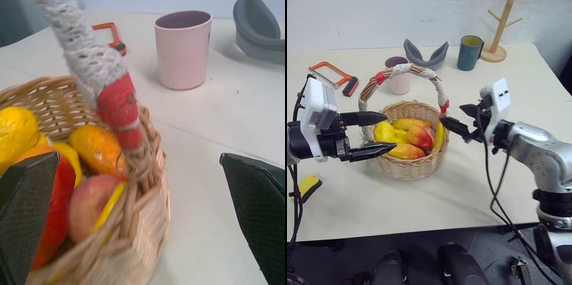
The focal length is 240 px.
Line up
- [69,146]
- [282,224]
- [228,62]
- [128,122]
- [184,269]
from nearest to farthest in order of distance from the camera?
[282,224], [128,122], [184,269], [69,146], [228,62]

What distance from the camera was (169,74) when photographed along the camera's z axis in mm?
357

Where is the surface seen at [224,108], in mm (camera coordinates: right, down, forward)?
(109, -45, 322)

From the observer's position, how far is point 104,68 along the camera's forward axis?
0.081 meters

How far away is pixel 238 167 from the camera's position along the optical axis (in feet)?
0.302

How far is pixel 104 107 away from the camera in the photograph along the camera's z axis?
8.4 cm

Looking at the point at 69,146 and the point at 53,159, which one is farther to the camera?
the point at 69,146

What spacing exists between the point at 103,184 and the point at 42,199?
10.4 cm

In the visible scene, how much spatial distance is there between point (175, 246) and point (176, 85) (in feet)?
0.799

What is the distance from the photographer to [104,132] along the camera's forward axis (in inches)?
9.37

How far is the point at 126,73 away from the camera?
0.086 m

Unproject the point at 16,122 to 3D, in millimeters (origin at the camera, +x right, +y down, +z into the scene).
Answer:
(-113, -18, 202)

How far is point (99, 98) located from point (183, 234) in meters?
0.155

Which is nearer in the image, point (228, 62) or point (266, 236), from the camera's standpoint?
point (266, 236)

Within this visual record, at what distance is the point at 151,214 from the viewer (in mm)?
128

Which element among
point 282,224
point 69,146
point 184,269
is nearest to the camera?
point 282,224

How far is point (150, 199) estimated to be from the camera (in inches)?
4.68

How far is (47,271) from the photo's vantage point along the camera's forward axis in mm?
95

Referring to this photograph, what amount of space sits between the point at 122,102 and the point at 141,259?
0.276 ft

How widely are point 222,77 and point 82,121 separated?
235 mm

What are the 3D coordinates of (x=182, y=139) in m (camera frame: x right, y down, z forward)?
(0.047, -0.003, 0.289)

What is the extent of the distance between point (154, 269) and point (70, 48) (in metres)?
0.166
